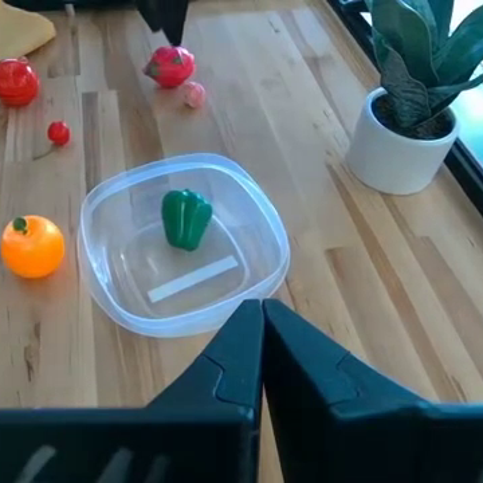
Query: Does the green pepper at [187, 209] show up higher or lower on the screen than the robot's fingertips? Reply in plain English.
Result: The green pepper at [187, 209] is higher in the picture.
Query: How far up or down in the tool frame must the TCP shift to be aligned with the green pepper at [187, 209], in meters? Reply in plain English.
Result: For the arm to point straight at the green pepper at [187, 209], its up/down shift in gripper coordinates is 0.055 m down.
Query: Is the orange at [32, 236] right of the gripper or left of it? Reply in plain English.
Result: For alignment with the orange at [32, 236], the direction of travel is left.
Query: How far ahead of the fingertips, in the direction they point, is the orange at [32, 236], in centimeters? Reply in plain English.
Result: The orange at [32, 236] lies ahead of the gripper tips, along the gripper axis, by 25.5 cm.
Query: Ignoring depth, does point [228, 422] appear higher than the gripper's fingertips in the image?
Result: No.
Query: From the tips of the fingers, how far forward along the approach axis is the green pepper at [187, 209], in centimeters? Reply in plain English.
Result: The axial distance from the jaws to the green pepper at [187, 209] is 28.6 cm.
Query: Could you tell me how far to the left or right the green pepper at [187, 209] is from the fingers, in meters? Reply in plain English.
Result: The off-center distance of the green pepper at [187, 209] from the gripper centerline is 0.041 m left.
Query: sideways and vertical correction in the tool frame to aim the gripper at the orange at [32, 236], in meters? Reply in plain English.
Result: The sideways and vertical offset from the gripper's axis to the orange at [32, 236] is 0.172 m left and 0.070 m down.
